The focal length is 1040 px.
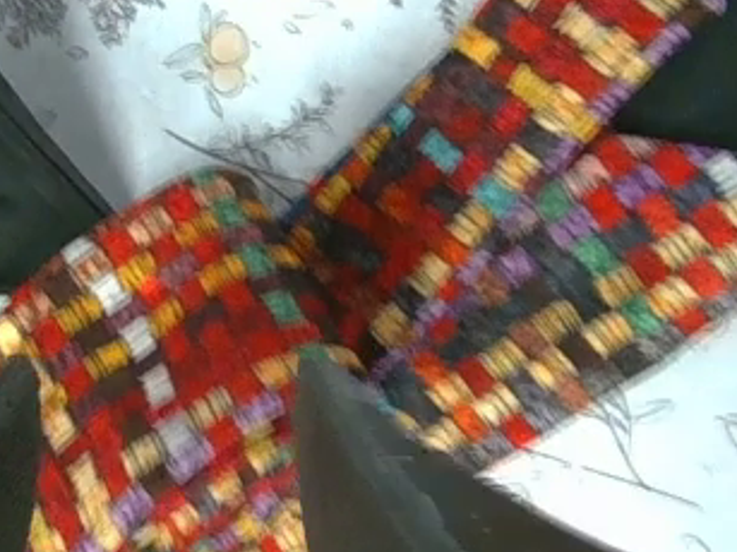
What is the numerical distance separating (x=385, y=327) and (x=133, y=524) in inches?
2.74

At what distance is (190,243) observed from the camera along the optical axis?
196 millimetres

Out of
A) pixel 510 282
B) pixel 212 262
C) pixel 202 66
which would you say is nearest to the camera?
pixel 212 262

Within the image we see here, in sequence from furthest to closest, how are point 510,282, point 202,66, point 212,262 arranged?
point 202,66
point 510,282
point 212,262

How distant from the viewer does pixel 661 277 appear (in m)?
0.208

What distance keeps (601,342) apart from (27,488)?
14.5 centimetres

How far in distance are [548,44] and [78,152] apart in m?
0.117

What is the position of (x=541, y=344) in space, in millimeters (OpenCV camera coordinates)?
(33, 14, 218)

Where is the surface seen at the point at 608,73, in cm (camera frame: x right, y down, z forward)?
(4.3, -3.7, 20.0)

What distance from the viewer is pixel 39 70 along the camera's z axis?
253 mm

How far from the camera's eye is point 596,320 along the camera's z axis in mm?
214

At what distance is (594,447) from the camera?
22.4cm

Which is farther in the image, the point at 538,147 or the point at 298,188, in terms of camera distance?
the point at 298,188

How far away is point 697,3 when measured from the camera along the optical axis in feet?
0.654

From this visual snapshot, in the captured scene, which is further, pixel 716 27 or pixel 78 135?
pixel 78 135

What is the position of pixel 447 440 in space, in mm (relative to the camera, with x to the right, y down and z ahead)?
(15, 34, 226)

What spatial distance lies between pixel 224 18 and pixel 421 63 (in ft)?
0.156

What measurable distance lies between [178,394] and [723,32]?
0.387 feet

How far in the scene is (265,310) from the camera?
0.192 meters

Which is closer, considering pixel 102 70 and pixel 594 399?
pixel 594 399

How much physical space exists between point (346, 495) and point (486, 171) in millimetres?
126

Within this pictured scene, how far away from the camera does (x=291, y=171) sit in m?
0.236

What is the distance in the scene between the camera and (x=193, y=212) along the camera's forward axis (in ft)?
0.654
